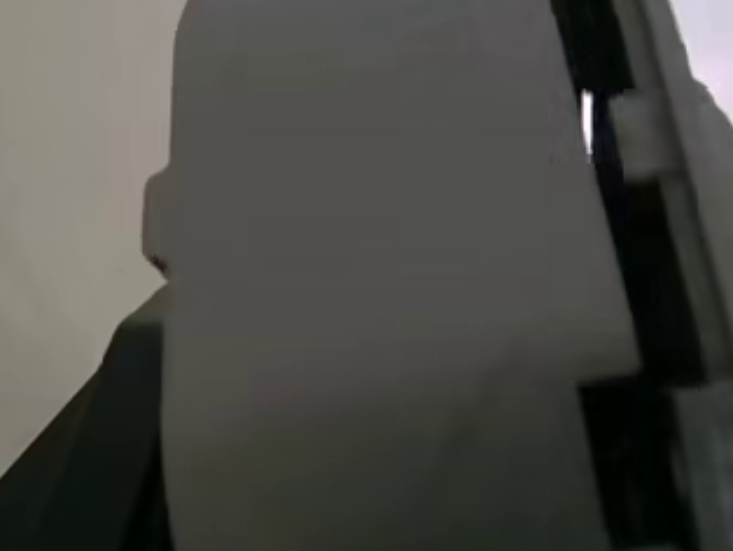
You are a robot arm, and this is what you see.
So how far away from us is point <416, 402> in this picture? (in mm) 62 mm
Estimate how far point <533, 253> lies from point <650, 94> in the physical scene. (in mm) 17 mm
Judging from the image, how far is point <444, 190> from point <222, 94>? (in mm) 21 mm
